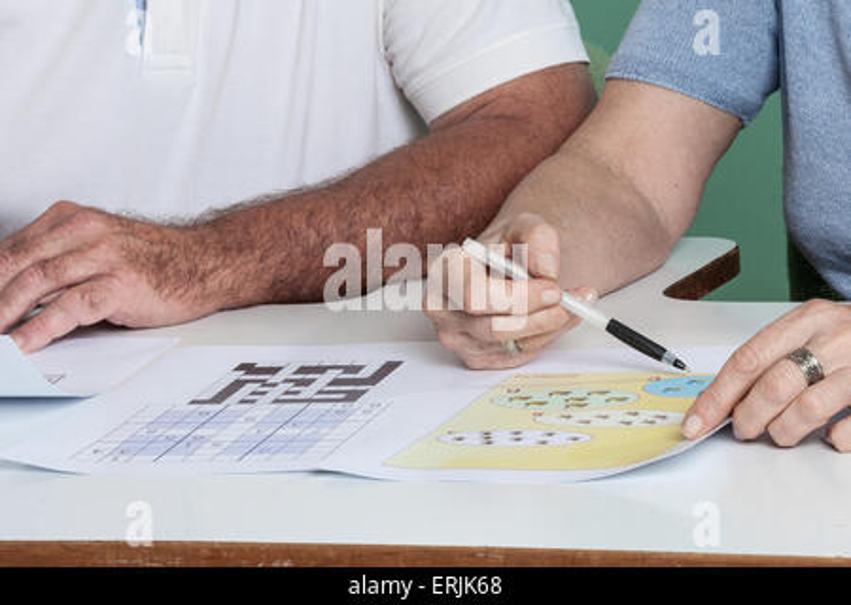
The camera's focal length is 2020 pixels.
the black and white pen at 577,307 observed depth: 1125 mm
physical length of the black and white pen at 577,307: 143 mm
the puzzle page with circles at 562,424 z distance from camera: 1010 mm
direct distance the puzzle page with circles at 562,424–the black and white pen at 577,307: 130 mm
